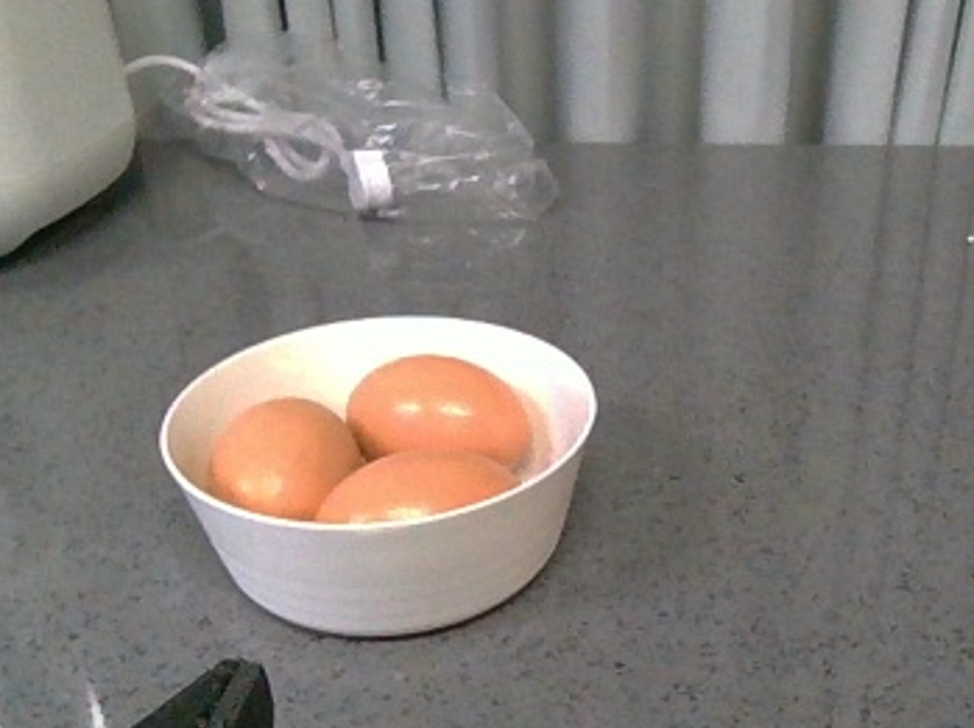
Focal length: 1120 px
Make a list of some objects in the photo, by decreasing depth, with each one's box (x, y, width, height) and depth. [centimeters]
1. clear plastic bag: [128, 33, 430, 190]; 60.5 cm
2. white cable: [126, 56, 268, 156]; 60.5 cm
3. brown egg: [346, 354, 187, 117]; 32.9 cm
4. brown egg: [207, 396, 156, 123]; 29.7 cm
5. brown egg: [318, 449, 198, 75]; 28.1 cm
6. white bowl: [159, 315, 438, 321]; 27.6 cm

